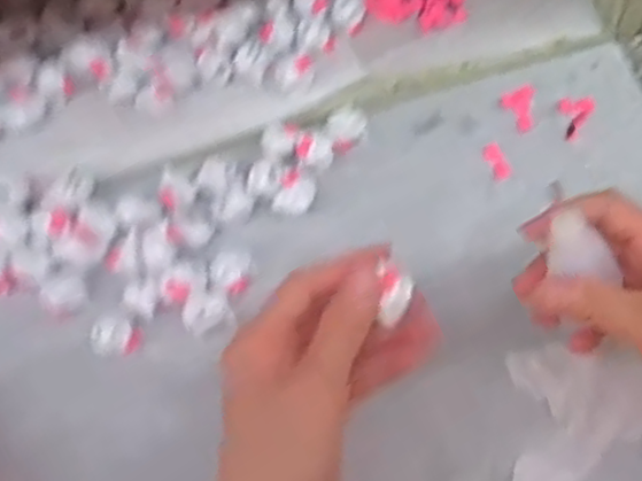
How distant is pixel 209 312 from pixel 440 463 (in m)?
0.15

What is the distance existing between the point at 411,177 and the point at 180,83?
157 millimetres

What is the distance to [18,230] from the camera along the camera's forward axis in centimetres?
49.9

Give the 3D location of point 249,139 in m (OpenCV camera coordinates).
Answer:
(-0.042, -0.065, 0.503)

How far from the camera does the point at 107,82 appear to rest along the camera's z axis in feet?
1.67

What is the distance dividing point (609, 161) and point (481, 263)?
110 mm

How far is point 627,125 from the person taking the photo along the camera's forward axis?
481mm

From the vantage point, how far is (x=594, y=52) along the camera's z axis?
49.8 cm

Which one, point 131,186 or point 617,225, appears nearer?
point 617,225

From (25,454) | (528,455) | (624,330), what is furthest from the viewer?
(25,454)

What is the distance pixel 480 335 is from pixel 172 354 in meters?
0.17

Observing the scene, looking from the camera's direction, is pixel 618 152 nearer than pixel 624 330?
No

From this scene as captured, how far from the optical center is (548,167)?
0.48 metres

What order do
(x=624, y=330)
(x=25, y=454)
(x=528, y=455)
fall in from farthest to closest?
(x=25, y=454)
(x=528, y=455)
(x=624, y=330)

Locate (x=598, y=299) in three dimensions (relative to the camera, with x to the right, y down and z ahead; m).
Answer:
(0.124, 0.026, 0.337)

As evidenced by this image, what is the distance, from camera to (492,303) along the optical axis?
451mm

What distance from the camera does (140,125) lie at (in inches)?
19.82

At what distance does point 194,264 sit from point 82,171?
0.10 meters

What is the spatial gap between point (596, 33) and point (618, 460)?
0.888ft

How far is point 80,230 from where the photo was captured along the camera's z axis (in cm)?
49.3

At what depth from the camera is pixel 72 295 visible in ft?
1.60

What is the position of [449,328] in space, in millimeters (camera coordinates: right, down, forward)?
(75, 49, 446)
